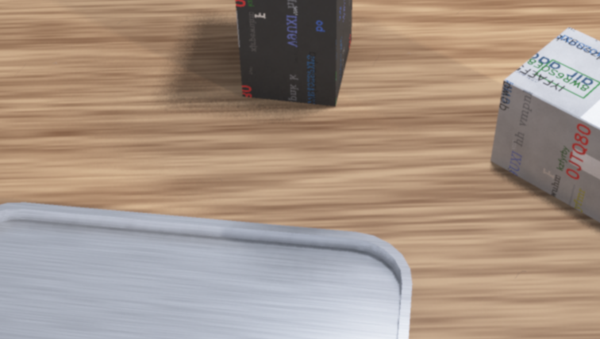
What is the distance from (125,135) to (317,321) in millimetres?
212

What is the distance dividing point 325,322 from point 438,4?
0.331 metres

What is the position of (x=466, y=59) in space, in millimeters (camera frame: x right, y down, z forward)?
(125, -83, 751)

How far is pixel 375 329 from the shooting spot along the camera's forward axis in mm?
572

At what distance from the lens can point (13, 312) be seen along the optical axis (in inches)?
23.02

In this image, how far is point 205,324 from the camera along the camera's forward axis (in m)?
0.576

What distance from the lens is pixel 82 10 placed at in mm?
805

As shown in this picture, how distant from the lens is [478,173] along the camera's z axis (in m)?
0.665

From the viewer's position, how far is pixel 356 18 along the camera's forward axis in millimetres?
791

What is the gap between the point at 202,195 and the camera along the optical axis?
65.5 centimetres

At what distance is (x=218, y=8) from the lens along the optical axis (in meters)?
0.804

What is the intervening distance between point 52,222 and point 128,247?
5.6 centimetres

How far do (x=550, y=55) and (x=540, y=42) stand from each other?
13.0 centimetres

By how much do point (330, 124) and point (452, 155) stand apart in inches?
3.48

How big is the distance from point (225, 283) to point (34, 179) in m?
0.163

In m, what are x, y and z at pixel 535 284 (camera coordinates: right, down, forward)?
(0.141, 0.069, 0.597)

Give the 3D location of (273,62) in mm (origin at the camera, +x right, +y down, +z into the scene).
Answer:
(-19, -75, 696)

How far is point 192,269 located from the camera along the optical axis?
0.606 metres
